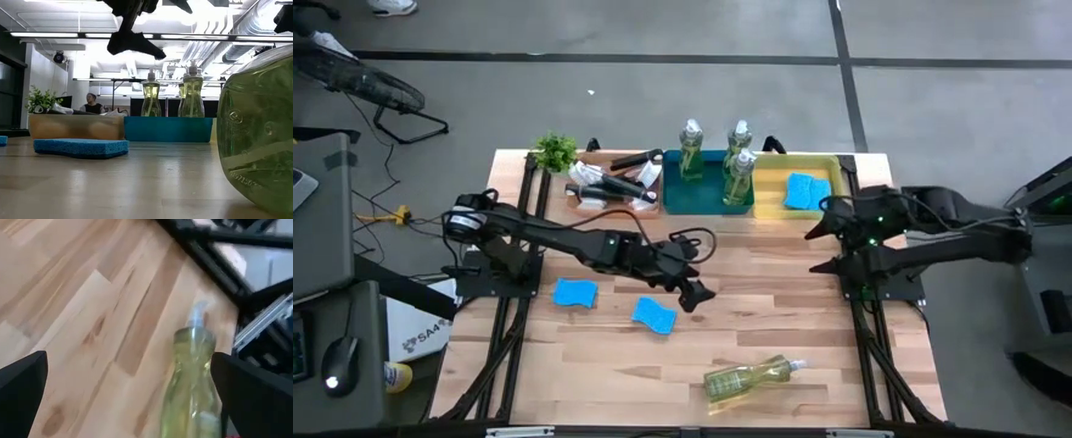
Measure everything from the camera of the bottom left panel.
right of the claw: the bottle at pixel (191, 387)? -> Yes
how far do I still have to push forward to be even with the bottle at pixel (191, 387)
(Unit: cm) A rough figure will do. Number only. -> 17
